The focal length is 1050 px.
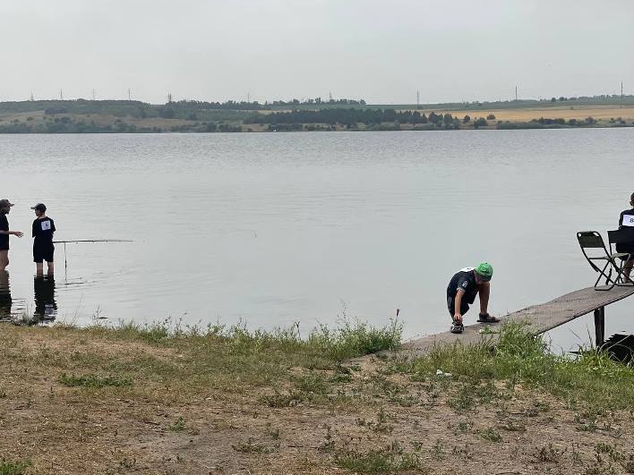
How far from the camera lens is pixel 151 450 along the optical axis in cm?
723

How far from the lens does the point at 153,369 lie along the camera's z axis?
9887 mm

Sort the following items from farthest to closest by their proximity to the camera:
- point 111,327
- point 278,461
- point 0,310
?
point 0,310 > point 111,327 > point 278,461

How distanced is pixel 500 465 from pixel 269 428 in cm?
175

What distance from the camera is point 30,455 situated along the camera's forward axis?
23.0 ft

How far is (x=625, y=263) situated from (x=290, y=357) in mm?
7637

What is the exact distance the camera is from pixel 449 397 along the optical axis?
891 cm

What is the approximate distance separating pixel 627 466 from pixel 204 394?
11.7 ft

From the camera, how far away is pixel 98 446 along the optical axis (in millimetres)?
7251

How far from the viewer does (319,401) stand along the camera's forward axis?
8.72m

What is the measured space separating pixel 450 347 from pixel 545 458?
3772 millimetres

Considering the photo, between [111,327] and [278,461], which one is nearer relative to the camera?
[278,461]

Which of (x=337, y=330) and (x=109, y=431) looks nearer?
(x=109, y=431)

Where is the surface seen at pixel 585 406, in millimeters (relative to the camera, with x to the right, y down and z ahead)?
(2217, 1399, 8649)

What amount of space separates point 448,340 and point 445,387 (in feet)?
9.01

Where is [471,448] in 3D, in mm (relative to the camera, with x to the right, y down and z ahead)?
(1100, 1505, 7456)

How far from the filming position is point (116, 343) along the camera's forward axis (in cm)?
1144

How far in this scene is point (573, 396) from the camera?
8.95m

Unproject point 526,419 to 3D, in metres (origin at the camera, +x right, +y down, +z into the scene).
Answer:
(1.65, 1.44, 8.27)

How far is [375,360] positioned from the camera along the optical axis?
10618 mm

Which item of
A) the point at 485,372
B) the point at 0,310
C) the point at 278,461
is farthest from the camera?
the point at 0,310

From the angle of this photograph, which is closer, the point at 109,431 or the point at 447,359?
the point at 109,431

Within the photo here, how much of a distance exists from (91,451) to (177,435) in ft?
2.28
